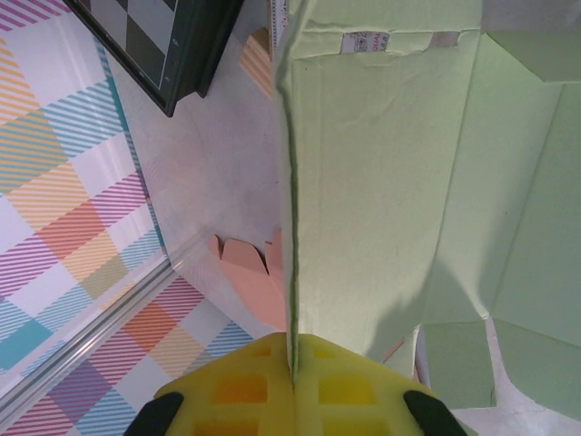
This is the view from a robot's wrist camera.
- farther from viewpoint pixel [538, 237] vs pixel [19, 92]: pixel [19, 92]
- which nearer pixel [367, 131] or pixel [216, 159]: pixel [367, 131]
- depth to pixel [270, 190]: 35.9 cm
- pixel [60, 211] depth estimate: 52.6 cm
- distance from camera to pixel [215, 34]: 25.6 cm
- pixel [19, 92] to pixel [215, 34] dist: 27.3 cm
